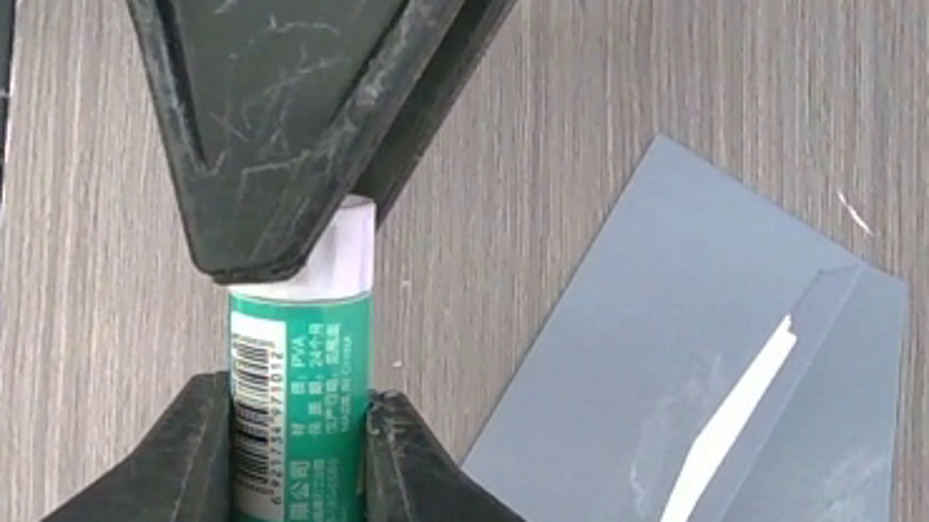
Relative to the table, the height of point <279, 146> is 310 millimeters.
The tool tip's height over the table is 270 millimeters.
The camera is 420 millimeters above the table.
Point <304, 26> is 314 millimeters above the table.
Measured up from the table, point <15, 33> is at 0 millimeters.
